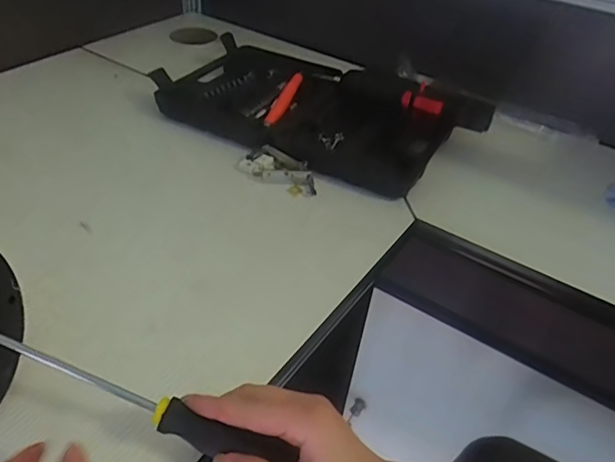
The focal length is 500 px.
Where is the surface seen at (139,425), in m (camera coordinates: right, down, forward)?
(-0.110, 0.127, 0.316)

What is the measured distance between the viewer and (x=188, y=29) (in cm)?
85.8

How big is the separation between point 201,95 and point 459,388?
0.47m

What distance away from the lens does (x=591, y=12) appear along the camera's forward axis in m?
0.58

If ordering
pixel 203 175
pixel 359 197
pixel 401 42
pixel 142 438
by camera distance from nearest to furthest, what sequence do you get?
pixel 142 438 → pixel 359 197 → pixel 203 175 → pixel 401 42

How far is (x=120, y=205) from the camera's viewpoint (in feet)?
2.09

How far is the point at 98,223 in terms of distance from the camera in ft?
2.10

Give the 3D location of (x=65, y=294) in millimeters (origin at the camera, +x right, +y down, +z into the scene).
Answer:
(-311, 81, 627)

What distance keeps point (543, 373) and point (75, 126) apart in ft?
2.13

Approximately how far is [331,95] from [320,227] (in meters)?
0.21

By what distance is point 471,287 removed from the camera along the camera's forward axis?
0.53 m

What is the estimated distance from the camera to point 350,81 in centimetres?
66.1

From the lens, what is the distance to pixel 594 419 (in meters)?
0.53

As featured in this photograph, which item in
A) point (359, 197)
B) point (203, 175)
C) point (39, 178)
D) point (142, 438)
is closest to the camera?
point (142, 438)

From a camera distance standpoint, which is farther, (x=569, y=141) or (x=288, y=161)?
(x=569, y=141)

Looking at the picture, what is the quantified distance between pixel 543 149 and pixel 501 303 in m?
0.25

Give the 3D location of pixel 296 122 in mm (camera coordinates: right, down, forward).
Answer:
(-15, -133, 625)

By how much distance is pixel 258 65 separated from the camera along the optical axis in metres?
0.75

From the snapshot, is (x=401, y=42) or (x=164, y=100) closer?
(x=164, y=100)

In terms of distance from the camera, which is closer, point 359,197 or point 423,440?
point 359,197

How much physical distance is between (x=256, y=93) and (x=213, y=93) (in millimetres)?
65

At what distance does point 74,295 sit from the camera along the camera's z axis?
0.62 m

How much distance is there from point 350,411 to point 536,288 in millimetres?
414
